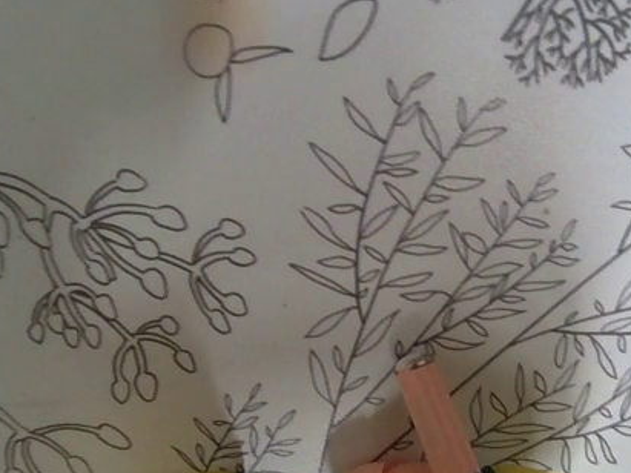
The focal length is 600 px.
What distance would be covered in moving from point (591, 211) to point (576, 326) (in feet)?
0.059

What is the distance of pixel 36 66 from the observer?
73 mm

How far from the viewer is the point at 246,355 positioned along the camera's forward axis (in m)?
0.085

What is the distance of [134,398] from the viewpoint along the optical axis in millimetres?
86

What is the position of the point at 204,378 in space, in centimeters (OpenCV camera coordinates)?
(-1.6, 2.0, 8.5)

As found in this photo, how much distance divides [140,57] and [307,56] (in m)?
0.020

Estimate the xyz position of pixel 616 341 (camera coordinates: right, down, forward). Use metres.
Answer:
(0.046, 0.016, 0.089)

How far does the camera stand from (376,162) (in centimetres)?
7.8

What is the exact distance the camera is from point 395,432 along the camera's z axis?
9.0cm

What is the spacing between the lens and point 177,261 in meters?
0.081

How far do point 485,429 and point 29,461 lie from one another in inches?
2.68

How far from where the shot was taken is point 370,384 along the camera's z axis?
0.088 meters

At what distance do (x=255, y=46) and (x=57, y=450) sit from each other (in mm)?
63

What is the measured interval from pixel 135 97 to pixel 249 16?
0.055 feet

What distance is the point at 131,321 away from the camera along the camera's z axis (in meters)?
0.082

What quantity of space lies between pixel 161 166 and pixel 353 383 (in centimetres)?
4.0

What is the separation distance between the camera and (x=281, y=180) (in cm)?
7.8

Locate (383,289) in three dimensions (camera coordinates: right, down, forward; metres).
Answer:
(0.010, 0.007, 0.083)
